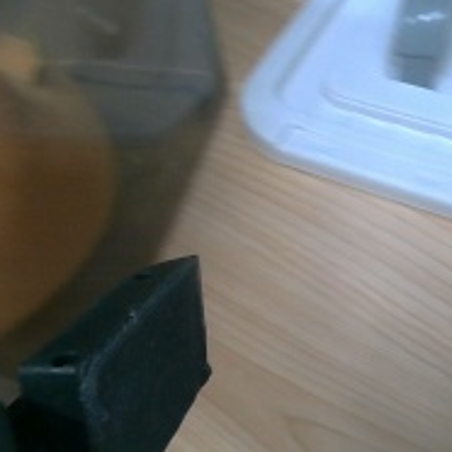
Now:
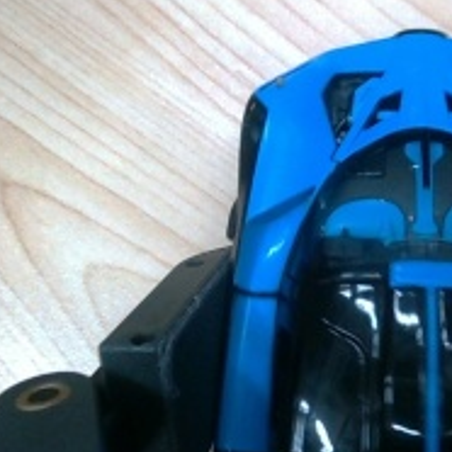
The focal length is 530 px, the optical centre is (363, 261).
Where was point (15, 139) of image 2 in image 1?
[288, 388]
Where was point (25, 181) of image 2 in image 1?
[303, 416]
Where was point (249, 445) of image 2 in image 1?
out of view
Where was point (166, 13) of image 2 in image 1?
[359, 289]
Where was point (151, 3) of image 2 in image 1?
[348, 284]
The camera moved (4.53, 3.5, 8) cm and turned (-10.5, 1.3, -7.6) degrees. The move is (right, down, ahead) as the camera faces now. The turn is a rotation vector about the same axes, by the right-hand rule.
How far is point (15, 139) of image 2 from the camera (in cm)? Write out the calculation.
In image 1: (288, 388)
Lens distortion: small
With the camera's turn undone = (288, 388) rotated by (10.5, -1.3, 7.6) degrees = (268, 278)
Disparity in x = 268 - 15 = 253 px
Pixels from centre = 268 - 363 = -95 px
Depth = (focal length · move right - pixels from centre · move ahead) / disparity = (530 · 4.53 - (-95) · 8) / 253 = (2400.9 - (-760)) / 253 = 3160.9 / 253 = 12.5 cm
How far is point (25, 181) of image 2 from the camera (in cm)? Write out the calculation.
In image 1: (303, 416)
Lens distortion: small
With the camera's turn undone = (303, 416) rotated by (10.5, -1.3, 7.6) degrees = (280, 306)
Disparity in x = 280 - 25 = 255 px
Pixels from centre = 280 - 363 = -83 px
Depth = (focal length · move right - pixels from centre · move ahead) / disparity = (530 · 4.53 - (-83) · 8) / 255 = (2400.9 - (-664)) / 255 = 3064.9 / 255 = 12.0 cm
